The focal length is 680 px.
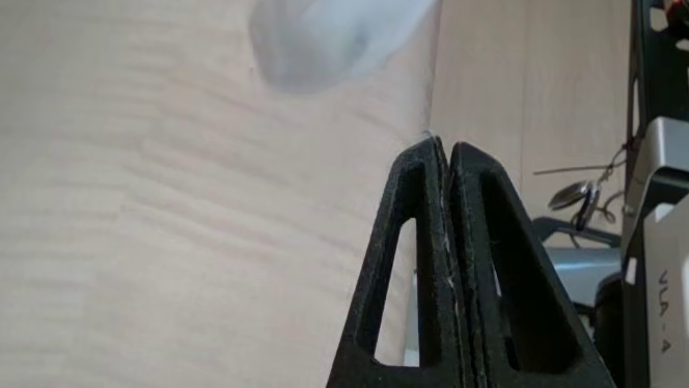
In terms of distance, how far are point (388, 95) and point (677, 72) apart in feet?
1.280

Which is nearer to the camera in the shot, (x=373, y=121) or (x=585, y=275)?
(x=373, y=121)

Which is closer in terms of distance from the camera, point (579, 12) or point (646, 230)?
point (646, 230)

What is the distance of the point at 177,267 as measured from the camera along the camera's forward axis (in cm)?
27.7

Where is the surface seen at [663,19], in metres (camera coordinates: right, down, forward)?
(0.311, -0.171, 0.637)

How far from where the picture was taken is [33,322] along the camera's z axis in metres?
0.258

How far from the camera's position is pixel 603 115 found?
1386mm

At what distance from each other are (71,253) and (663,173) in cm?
45.9

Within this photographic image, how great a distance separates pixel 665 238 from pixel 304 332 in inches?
13.45

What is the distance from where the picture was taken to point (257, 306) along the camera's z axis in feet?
0.897

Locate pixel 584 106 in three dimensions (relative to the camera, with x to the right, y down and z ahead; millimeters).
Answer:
(504, -184, 1388)

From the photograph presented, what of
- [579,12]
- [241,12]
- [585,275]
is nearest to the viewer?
[241,12]

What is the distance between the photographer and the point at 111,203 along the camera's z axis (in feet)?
0.938

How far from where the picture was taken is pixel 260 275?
28.0 centimetres

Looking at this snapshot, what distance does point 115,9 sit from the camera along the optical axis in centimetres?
33.6

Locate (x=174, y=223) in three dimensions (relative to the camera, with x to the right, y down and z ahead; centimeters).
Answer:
(-7.0, 1.2, 28.6)

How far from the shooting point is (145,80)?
31.9 centimetres

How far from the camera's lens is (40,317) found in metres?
0.259

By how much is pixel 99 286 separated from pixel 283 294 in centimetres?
7.1

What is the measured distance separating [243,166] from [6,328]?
0.112 metres

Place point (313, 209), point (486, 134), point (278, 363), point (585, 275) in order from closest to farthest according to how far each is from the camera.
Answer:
point (278, 363), point (313, 209), point (585, 275), point (486, 134)

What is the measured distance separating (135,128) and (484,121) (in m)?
1.074

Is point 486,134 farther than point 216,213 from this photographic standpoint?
Yes
